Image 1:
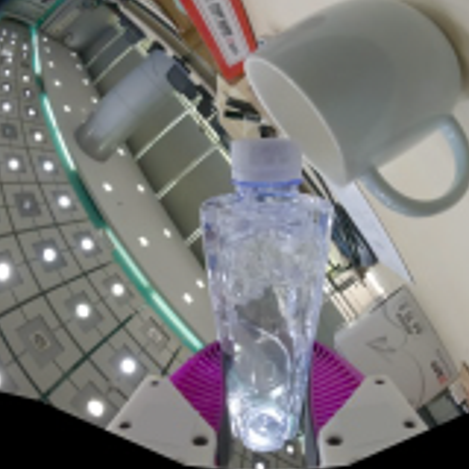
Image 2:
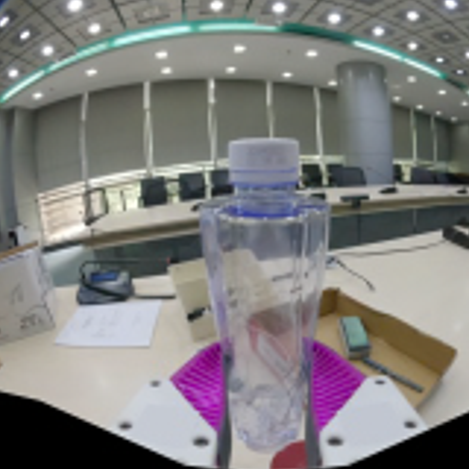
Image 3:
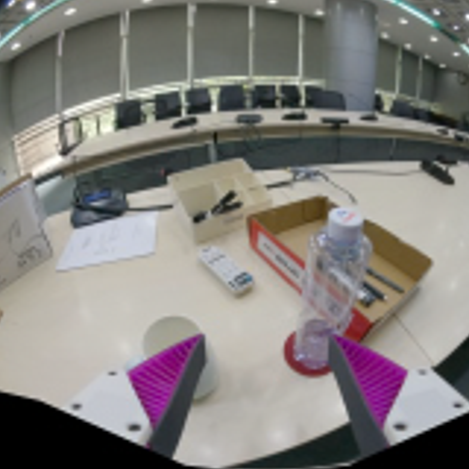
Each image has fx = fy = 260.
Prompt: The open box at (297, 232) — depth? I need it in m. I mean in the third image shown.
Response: Relative to the camera, the open box at (297, 232) sits at a depth of 0.60m.

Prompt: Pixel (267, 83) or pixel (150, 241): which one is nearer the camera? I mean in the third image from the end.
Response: Measured from the camera, the closer of pixel (267, 83) and pixel (150, 241) is pixel (267, 83).

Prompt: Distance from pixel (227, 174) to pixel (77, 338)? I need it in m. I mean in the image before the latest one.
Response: The distance of pixel (77, 338) from pixel (227, 174) is about 4.81m.

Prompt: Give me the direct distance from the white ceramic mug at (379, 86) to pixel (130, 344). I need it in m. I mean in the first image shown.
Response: The estimated distance from pixel (130, 344) to the white ceramic mug at (379, 86) is 3.05m.

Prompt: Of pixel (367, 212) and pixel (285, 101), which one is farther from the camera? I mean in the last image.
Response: Between pixel (285, 101) and pixel (367, 212), the greater distance from the camera belongs to pixel (285, 101).

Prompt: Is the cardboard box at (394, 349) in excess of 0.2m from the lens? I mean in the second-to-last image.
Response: Yes.

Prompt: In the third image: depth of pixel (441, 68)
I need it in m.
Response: In camera coordinates, pixel (441, 68) has a depth of 5.52m.

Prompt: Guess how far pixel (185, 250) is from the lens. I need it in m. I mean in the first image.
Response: Pixel (185, 250) has a depth from the camera of 5.54m.

